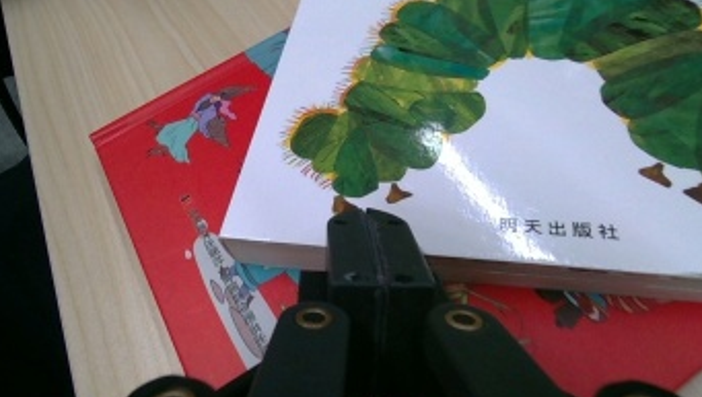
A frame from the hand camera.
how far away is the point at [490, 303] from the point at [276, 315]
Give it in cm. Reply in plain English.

Best guess: 5.4 centimetres.

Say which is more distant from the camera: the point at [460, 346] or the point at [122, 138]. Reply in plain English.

Looks like the point at [122, 138].

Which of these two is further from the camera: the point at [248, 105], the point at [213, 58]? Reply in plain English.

The point at [213, 58] lies farther out.

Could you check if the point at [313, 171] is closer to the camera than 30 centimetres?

yes

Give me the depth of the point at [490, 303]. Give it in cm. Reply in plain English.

Roughly 11.3 centimetres from the viewpoint.

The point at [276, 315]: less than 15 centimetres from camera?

yes

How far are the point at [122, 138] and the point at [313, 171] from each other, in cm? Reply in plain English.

Around 8.8 centimetres, point to point.

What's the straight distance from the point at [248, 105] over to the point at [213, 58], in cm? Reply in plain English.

~5.2 centimetres

